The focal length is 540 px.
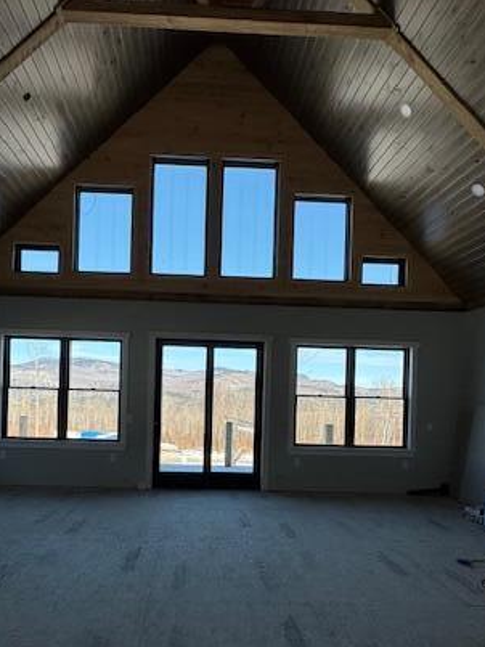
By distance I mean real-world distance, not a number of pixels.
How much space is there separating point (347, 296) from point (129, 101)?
405cm

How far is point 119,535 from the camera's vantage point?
5.20m

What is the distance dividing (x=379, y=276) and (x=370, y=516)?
3.55 metres

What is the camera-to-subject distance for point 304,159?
27.3 feet

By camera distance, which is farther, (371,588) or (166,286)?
(166,286)

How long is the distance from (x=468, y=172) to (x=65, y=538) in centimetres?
573

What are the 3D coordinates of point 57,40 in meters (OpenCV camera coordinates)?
(-1.84, -2.73, 5.58)

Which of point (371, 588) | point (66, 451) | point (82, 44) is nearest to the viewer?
point (371, 588)

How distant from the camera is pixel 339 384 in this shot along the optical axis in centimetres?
836

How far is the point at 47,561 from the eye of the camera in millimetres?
4324

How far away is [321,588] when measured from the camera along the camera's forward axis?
4.01m

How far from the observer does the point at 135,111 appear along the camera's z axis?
318 inches

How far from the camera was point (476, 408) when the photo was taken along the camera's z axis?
796cm

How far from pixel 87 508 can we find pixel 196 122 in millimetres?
5602

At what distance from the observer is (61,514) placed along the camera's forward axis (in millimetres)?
5923

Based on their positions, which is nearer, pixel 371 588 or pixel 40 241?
pixel 371 588

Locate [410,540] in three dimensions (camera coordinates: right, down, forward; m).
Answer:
(1.75, 2.28, 5.56)

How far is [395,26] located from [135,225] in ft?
13.5

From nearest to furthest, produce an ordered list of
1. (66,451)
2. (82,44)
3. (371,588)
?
(371,588)
(82,44)
(66,451)

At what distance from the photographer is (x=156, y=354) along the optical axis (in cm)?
800

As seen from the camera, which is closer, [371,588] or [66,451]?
[371,588]

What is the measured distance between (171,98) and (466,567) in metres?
7.07

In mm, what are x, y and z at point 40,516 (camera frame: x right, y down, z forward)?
(-2315, 2211, 5806)
